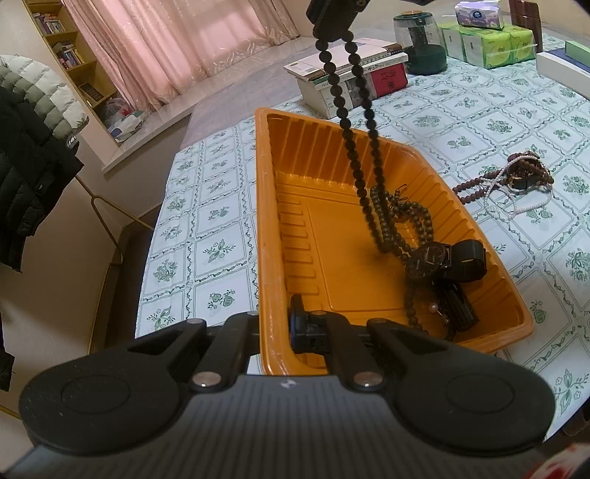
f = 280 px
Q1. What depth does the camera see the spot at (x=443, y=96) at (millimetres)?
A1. 441

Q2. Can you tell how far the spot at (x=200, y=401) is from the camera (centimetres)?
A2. 5.0

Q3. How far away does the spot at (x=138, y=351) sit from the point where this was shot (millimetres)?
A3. 64

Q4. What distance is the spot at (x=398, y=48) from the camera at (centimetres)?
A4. 46.3

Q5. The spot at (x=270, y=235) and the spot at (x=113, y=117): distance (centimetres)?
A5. 208.7

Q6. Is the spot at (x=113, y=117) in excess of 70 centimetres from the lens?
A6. Yes

